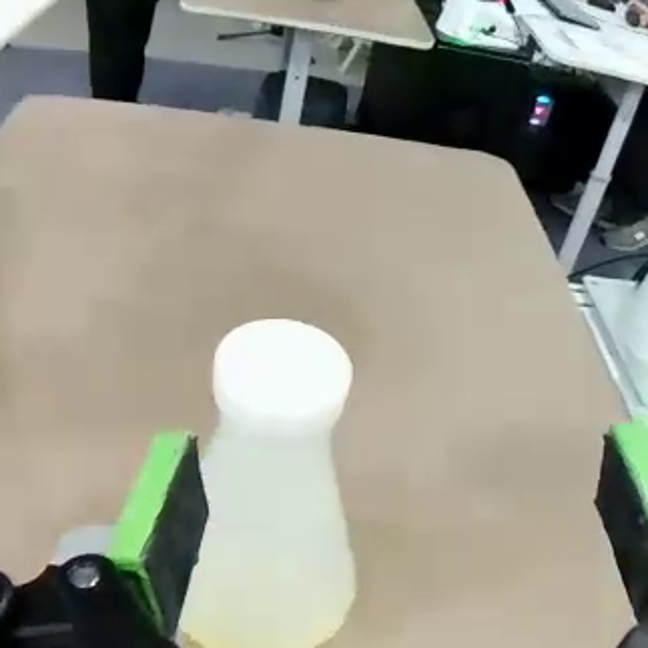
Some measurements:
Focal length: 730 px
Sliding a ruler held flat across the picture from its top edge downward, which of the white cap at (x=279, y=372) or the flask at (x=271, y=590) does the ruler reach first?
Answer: the white cap
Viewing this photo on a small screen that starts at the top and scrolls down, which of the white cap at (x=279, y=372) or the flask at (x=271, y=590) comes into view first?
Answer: the white cap
